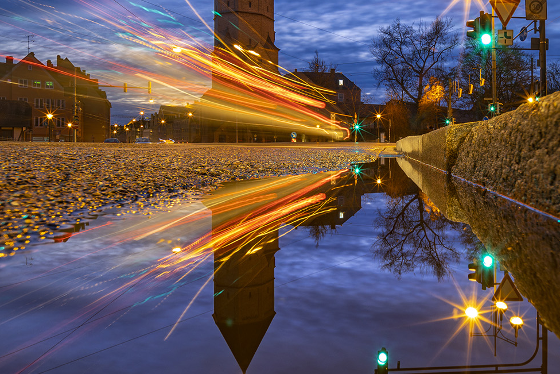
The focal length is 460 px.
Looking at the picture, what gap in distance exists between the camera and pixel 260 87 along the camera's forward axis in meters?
67.7

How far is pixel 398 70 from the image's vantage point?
192 ft

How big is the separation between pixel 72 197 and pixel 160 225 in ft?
6.96

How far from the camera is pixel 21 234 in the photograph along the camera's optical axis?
12.0 feet

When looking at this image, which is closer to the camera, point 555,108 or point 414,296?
point 414,296

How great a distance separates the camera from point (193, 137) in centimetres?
7681

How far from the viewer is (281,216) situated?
4.68 metres

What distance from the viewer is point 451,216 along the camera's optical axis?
4416mm

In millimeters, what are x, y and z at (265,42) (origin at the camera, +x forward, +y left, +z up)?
(69991, 1718, 21257)

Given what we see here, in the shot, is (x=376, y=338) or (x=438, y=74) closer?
(x=376, y=338)

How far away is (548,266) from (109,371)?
2.16 m

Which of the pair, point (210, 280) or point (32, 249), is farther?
point (32, 249)

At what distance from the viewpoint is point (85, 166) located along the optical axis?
908 cm

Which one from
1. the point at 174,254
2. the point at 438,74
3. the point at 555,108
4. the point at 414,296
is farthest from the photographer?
the point at 438,74

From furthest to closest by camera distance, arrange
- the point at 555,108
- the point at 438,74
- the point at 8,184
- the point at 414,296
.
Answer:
the point at 438,74
the point at 8,184
the point at 555,108
the point at 414,296

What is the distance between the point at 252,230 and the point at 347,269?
1.36m

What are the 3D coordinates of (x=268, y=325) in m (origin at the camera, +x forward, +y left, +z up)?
(1.82, 0.04, -0.54)

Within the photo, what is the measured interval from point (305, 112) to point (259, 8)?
667 inches

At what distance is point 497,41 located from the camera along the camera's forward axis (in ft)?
42.0

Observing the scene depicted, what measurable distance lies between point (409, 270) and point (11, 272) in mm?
2102

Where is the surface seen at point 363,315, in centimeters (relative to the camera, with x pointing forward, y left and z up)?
(190, -35, -54)

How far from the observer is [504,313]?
1.77 meters

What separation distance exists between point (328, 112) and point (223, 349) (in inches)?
3099
